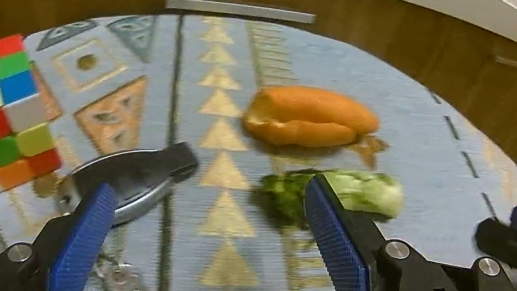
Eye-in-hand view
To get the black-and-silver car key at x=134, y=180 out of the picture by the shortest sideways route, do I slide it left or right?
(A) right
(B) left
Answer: (B)
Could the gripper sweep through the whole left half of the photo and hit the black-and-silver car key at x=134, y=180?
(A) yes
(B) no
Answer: (A)
